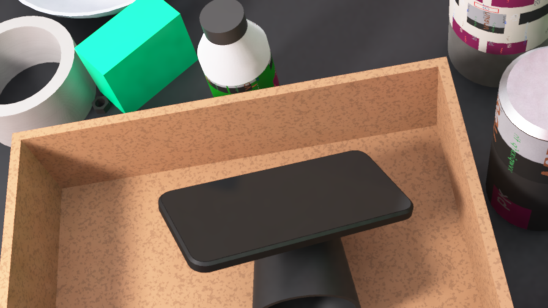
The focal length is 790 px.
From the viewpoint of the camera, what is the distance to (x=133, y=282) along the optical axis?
55.4cm

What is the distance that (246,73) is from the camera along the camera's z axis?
0.538 meters

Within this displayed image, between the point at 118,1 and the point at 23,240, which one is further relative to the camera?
the point at 118,1

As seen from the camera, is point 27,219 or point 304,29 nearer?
point 27,219

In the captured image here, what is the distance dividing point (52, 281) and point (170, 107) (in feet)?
0.491

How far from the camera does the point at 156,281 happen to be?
1.808 ft

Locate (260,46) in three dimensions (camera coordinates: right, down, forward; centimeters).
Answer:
(-0.9, -7.4, 53.9)

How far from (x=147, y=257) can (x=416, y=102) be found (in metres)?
0.219

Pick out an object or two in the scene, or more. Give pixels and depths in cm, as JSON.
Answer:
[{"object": "bottle", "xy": [233, 51], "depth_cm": 52.8}, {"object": "nut", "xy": [99, 101], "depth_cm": 64.0}, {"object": "phone", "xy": [281, 209], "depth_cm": 46.8}, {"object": "block", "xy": [137, 53], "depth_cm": 59.5}]

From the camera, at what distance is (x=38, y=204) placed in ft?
1.819

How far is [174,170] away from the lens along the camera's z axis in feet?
1.952

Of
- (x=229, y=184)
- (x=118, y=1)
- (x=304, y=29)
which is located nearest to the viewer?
(x=229, y=184)

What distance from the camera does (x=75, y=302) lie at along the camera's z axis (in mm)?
553

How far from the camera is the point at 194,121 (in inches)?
21.40

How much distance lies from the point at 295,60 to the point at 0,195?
0.254 meters

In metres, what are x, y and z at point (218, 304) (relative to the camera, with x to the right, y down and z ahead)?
(-0.037, 0.102, 0.535)

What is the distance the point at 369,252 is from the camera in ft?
1.759

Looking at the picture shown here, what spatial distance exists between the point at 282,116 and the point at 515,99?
0.553 feet
